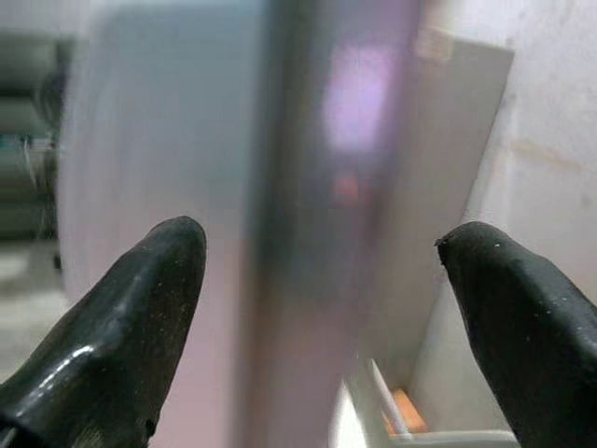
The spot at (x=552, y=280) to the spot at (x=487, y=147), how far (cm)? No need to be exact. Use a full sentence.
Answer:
The spot at (x=552, y=280) and the spot at (x=487, y=147) are 72 cm apart.
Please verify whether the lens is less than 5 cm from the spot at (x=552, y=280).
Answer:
No
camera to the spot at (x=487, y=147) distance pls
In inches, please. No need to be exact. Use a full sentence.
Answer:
The camera is separated from the spot at (x=487, y=147) by 28 in.
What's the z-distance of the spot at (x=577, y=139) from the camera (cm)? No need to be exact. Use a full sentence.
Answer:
The estimated depth of the spot at (x=577, y=139) from the camera is 60 cm.
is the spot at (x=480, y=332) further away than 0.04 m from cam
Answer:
Yes
